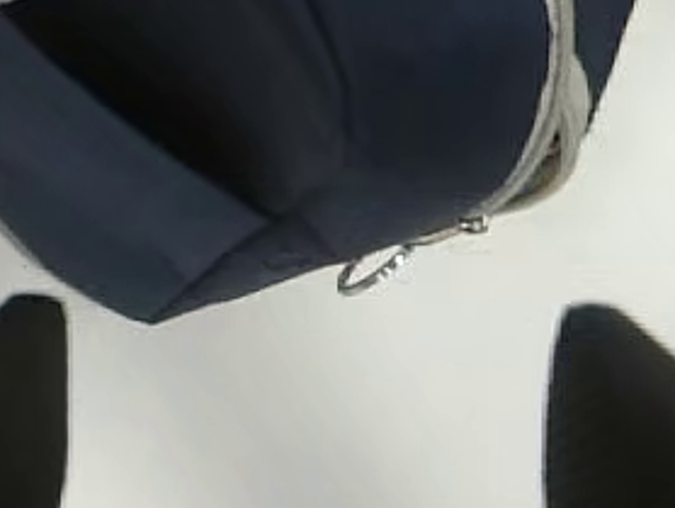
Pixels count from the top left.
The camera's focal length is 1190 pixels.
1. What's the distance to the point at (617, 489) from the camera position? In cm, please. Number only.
9.9
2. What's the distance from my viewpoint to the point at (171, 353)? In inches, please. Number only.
14.4
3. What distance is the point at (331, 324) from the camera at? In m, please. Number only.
0.384
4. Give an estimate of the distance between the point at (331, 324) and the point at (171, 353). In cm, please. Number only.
5.2
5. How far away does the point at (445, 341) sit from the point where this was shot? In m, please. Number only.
0.396
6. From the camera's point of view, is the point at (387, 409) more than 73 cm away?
no
